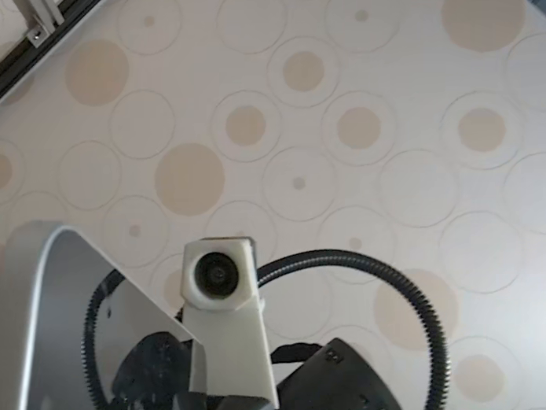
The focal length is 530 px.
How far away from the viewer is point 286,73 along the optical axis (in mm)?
826

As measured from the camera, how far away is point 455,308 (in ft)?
2.619

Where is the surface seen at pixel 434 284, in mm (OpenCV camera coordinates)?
(201, 103, 800)

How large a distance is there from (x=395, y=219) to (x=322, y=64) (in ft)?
0.752

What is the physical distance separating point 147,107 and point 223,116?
116 mm

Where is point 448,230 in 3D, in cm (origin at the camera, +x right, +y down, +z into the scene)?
(21.8, 3.6, 81.2)

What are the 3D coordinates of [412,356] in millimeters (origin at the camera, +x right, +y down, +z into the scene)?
(171, 190, 780)

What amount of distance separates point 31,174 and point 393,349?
0.574m

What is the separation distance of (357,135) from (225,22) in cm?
25.0

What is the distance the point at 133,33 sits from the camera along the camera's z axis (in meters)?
0.818

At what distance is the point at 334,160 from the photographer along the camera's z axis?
2.666 feet

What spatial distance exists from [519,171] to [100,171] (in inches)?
22.46

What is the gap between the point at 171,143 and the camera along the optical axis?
0.796 meters

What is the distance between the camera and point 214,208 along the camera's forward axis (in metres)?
0.787

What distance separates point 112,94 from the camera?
0.799 meters

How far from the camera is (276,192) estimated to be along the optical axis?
2.620 ft

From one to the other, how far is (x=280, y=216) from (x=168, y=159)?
181mm

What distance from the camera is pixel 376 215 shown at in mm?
806
